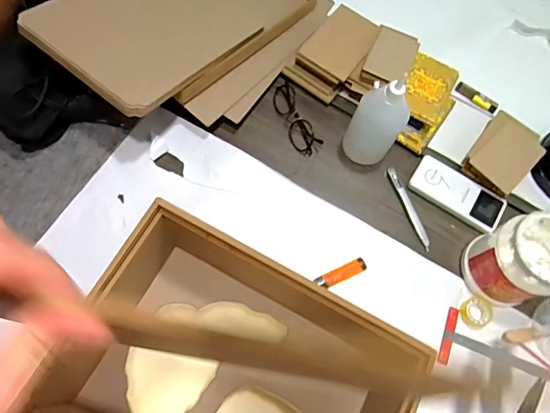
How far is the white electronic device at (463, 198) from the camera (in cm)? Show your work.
Edges: (415, 169), (500, 220)
Physical size across the line of sight ≈ 16.4 cm
Size in the image = √((500 - 415)² + (220 - 169)²) = 99 px
Focal length ≈ 440 px
Depth = focal length · physical size / size in the image = 440 · 16.4 / 99 = 72.9 cm
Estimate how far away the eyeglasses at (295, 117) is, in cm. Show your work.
Edges: (276, 86), (313, 153)
Physical size across the line of sight ≈ 13.1 cm
Size in the image = √((313 - 276)² + (153 - 86)²) = 77 px
Depth = focal length · physical size / size in the image = 440 · 13.1 / 77 = 74.9 cm
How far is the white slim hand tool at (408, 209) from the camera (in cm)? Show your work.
Edges: (388, 167), (429, 250)
Physical size across the line of sight ≈ 15.3 cm
Size in the image = √((429 - 388)² + (250 - 167)²) = 93 px
Depth = focal length · physical size / size in the image = 440 · 15.3 / 93 = 72.4 cm
